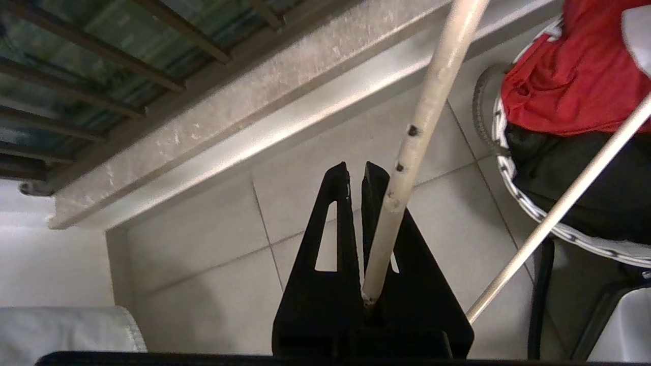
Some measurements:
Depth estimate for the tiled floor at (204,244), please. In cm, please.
I'd say 108.7 centimetres.
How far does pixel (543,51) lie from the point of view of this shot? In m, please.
The camera is 0.444 metres from pixel (543,51).
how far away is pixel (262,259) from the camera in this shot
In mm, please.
Pixel (262,259) sits about 995 millimetres away.
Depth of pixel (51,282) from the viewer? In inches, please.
Around 38.4 inches.
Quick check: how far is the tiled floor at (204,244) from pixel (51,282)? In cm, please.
That's roughly 44.1 centimetres.
